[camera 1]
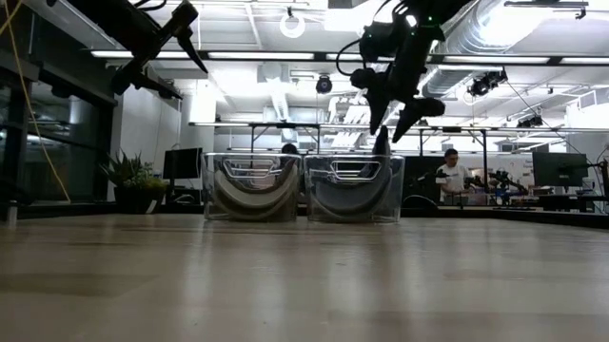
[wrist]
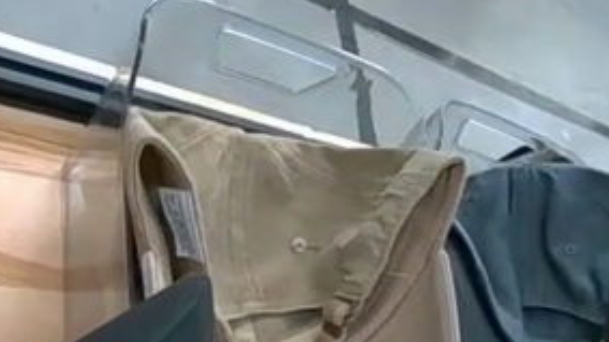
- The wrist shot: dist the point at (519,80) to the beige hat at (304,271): 112.6 inches
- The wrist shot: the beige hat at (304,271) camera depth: 15.3 inches
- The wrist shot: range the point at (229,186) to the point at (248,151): 1.0 inches
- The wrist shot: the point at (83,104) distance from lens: 15.2 inches
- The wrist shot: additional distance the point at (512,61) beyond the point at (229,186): 106.5 inches
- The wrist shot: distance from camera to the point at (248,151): 15.8 inches
